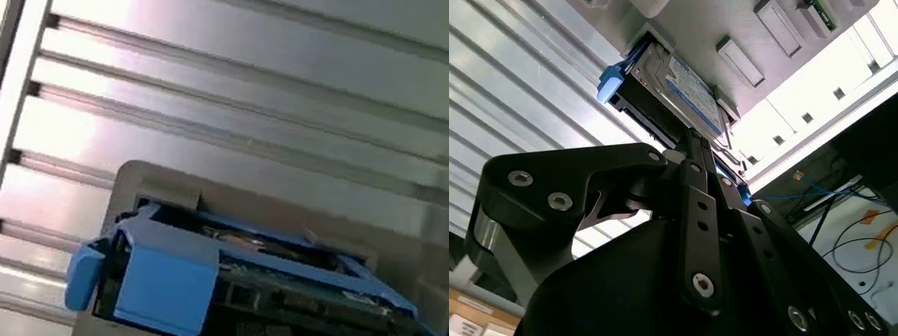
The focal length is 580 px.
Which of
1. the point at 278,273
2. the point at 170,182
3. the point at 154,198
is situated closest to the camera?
the point at 278,273

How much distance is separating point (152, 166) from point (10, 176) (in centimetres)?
8.0

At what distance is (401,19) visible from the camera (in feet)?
1.067

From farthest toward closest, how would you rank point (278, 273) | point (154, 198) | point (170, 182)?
point (170, 182) → point (154, 198) → point (278, 273)

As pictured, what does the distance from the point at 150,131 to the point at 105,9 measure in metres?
0.075

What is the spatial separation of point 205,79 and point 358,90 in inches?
3.45

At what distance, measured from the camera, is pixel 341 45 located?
326 mm

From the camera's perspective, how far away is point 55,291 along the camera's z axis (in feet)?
1.081

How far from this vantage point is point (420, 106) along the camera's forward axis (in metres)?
0.328

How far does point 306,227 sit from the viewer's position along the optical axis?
325 millimetres

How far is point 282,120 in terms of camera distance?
0.328 m

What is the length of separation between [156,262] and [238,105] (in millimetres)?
171

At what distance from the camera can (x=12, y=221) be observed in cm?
32.9

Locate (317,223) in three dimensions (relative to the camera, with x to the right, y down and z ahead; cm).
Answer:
(5.2, 3.1, 32.6)

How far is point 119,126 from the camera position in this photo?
1.070 ft

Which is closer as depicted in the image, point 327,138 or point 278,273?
point 278,273

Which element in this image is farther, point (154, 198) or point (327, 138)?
point (327, 138)

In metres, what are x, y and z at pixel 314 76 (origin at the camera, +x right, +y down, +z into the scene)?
(0.052, -0.053, 0.326)

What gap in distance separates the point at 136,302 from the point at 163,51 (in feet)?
0.620

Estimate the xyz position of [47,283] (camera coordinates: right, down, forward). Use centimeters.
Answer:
(-10.0, 6.4, 33.0)

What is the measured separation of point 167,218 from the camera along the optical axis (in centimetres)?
26.1

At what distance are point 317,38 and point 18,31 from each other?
171 mm

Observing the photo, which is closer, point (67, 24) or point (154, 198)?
point (154, 198)
